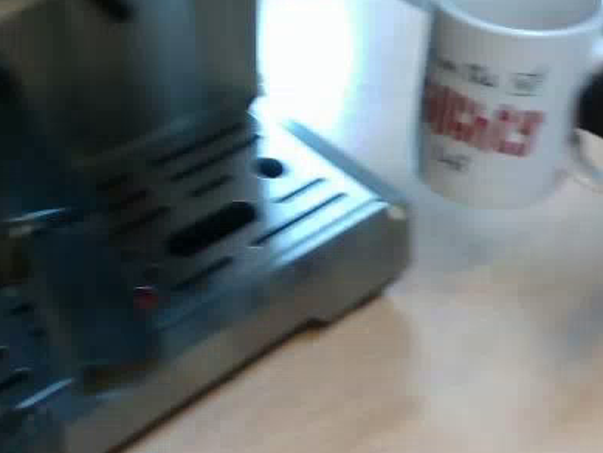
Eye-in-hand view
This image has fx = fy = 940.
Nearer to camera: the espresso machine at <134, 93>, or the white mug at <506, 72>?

the white mug

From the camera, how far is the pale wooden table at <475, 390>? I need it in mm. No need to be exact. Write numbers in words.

four hundred seventy-four millimetres

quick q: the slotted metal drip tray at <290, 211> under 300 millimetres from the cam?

no

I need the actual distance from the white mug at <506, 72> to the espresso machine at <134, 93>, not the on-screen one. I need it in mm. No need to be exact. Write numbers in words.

one hundred eighty-nine millimetres

